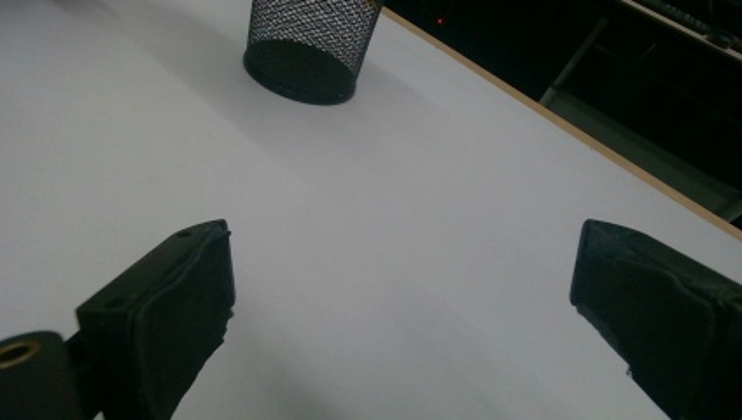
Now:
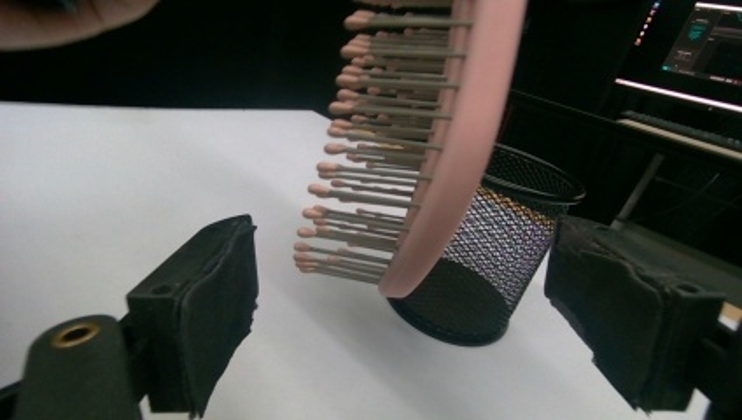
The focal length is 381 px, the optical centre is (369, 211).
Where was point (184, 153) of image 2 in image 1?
out of view
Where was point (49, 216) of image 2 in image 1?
out of view
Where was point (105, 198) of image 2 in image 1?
out of view
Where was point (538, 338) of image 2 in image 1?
[384, 111]
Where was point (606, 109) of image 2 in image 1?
out of view
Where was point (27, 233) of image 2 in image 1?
out of view
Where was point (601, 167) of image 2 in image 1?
[549, 31]
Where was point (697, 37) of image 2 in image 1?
out of view
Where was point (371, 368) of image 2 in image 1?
[220, 103]
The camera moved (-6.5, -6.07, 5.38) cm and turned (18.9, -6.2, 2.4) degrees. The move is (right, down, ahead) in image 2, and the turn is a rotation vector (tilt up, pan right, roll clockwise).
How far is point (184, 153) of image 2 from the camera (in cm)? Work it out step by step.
Same point in image 1: out of view, so can't triangulate
Depth by eye: about 35.3 cm
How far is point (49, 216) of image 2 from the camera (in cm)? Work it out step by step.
Same point in image 1: out of view, so can't triangulate
Depth by eye: about 22.8 cm
